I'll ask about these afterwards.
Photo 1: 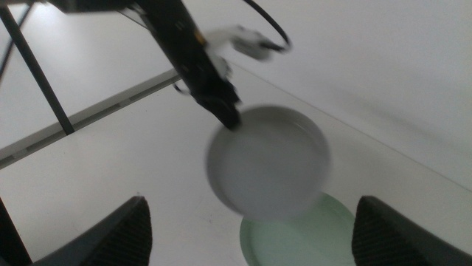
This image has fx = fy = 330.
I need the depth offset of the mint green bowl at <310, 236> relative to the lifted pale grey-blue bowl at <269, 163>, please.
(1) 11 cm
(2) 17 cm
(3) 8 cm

(3) 8 cm

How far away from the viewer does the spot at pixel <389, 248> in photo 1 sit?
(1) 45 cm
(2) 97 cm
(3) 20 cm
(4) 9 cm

(4) 9 cm

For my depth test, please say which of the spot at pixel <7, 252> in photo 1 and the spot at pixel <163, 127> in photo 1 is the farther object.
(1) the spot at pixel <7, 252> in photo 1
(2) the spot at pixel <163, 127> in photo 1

(2) the spot at pixel <163, 127> in photo 1

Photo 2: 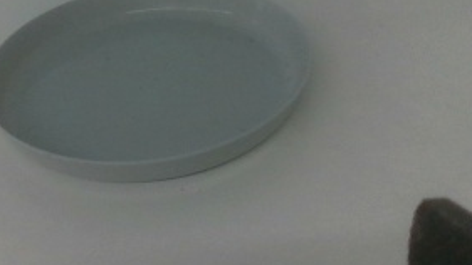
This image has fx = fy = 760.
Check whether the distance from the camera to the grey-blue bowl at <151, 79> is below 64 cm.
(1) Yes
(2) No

(1) Yes

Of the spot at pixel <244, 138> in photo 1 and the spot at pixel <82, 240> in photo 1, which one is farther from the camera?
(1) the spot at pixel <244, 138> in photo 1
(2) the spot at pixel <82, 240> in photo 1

(1) the spot at pixel <244, 138> in photo 1

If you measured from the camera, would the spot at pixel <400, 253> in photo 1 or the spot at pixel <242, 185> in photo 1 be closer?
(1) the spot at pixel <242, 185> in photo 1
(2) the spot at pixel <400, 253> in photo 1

(2) the spot at pixel <400, 253> in photo 1

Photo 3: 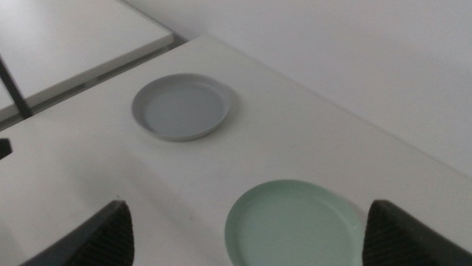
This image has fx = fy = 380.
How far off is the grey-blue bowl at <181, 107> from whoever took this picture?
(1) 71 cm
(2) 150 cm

(1) 71 cm

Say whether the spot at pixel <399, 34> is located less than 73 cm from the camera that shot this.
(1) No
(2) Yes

(2) Yes

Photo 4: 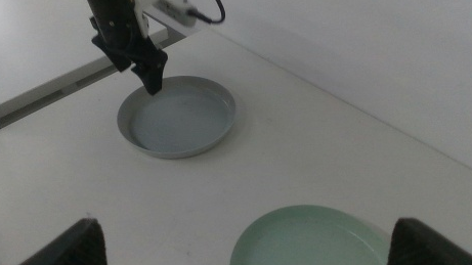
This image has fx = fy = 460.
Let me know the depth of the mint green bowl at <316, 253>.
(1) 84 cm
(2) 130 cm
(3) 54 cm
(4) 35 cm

(3) 54 cm

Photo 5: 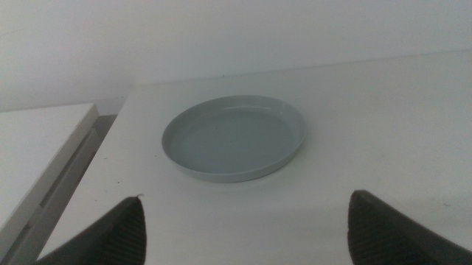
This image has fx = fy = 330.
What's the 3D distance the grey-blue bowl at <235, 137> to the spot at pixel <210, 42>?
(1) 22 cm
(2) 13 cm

(1) 22 cm

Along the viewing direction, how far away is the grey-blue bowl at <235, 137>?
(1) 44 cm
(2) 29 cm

(1) 44 cm

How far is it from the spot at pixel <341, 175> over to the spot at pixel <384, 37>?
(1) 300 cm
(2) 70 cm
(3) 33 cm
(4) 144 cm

(3) 33 cm

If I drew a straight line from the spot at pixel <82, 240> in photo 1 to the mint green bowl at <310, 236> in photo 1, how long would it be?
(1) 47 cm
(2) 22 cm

(1) 47 cm

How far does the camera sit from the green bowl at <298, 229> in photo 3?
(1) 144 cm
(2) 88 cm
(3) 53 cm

(3) 53 cm

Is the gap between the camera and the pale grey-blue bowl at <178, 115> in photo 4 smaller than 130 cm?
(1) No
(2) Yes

(2) Yes

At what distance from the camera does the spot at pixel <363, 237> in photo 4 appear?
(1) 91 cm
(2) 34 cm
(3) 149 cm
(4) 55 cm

(4) 55 cm

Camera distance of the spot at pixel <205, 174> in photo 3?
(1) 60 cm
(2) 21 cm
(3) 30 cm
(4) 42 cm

(1) 60 cm

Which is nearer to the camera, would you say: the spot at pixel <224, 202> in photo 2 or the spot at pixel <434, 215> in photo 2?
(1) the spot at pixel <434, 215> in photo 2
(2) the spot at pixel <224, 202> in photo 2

(1) the spot at pixel <434, 215> in photo 2

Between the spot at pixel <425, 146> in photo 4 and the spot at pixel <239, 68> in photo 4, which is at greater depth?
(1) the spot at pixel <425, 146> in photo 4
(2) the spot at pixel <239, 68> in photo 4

(2) the spot at pixel <239, 68> in photo 4

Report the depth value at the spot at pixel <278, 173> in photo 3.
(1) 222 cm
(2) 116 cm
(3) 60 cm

(3) 60 cm

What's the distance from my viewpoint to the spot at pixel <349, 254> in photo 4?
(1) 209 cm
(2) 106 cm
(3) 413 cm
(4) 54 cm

(4) 54 cm

